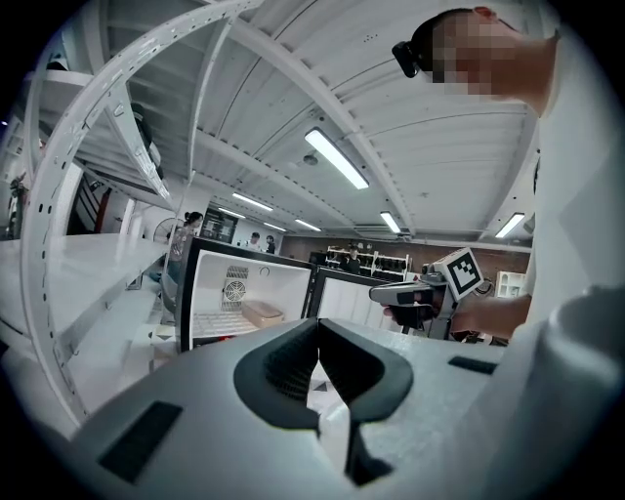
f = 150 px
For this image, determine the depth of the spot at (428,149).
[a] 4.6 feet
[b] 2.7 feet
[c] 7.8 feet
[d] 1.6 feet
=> [a] 4.6 feet
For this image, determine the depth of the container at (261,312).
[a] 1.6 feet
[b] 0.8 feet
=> [a] 1.6 feet
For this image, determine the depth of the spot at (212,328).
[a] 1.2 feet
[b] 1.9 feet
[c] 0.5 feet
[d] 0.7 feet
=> [a] 1.2 feet
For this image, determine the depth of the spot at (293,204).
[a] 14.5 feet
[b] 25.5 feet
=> [a] 14.5 feet
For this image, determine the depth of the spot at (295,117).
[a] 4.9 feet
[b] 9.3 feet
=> [a] 4.9 feet
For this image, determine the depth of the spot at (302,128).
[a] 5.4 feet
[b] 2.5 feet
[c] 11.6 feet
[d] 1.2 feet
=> [a] 5.4 feet
